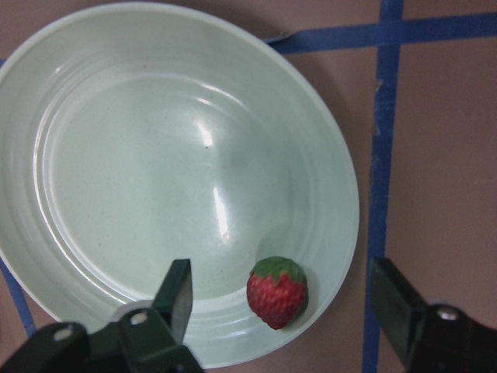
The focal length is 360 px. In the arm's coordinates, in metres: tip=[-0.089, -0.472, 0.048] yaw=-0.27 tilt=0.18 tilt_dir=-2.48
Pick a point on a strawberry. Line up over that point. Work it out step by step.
Strawberry: pixel (276, 284)
Going straight down, the gripper lands at: (285, 230)
Error right in the picture: about -0.003 m
Error up in the picture: about -0.022 m
Picture right, in the arm's axes = (cos(yaw), sin(yaw)) = (cos(-0.27), sin(-0.27)) = (0.964, -0.267)
Picture up, in the arm's axes = (-sin(yaw), cos(yaw)) = (0.267, 0.964)
Move = error right * picture right + error up * picture up = -0.003 * (0.964, -0.267) + (-0.022) * (0.267, 0.964) = (-0.009, -0.020) m
Target = tip + move = (-0.089, -0.472) + (-0.009, -0.020) = (-0.098, -0.492) m
Length of the move = sqrt((-0.009)^2 + (-0.020)^2) = 0.022 m
Lined up before moving (within 0.02 m)? 0.022 >= 0.02, so no
